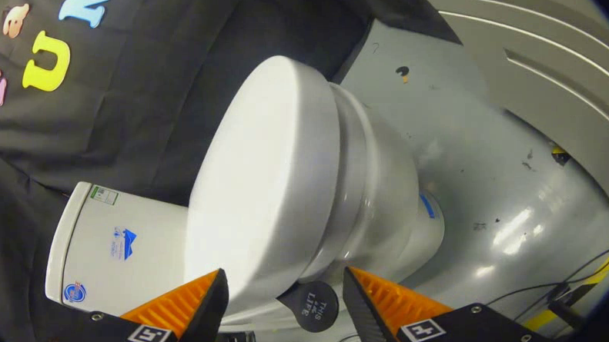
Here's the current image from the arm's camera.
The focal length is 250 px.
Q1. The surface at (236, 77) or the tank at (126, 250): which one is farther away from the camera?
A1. the surface at (236, 77)

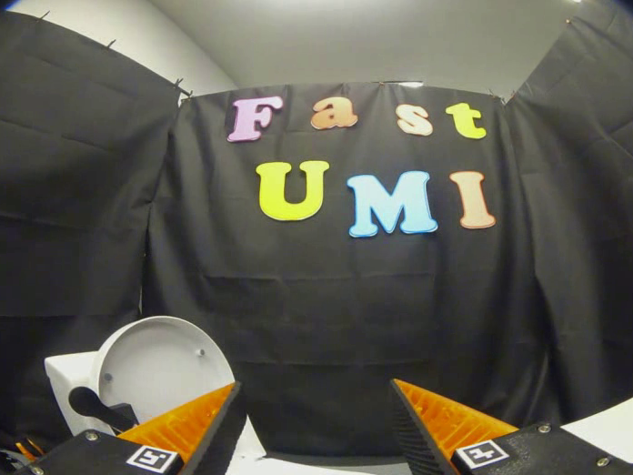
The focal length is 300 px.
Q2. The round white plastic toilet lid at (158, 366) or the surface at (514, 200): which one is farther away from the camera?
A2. the surface at (514, 200)

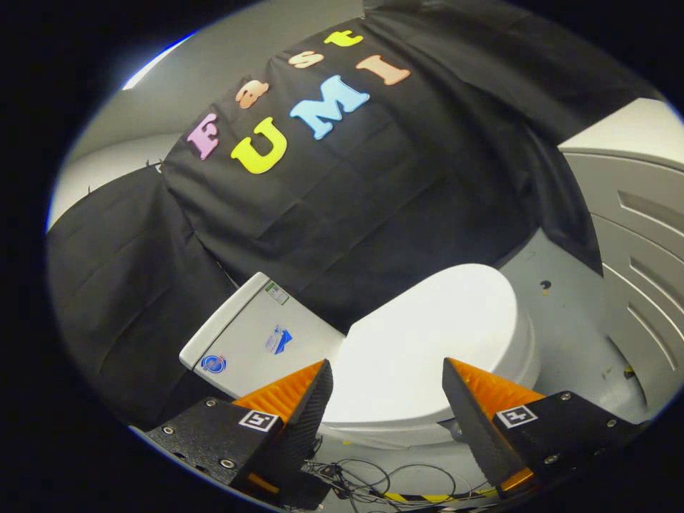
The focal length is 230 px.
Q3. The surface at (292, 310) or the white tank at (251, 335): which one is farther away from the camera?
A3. the surface at (292, 310)

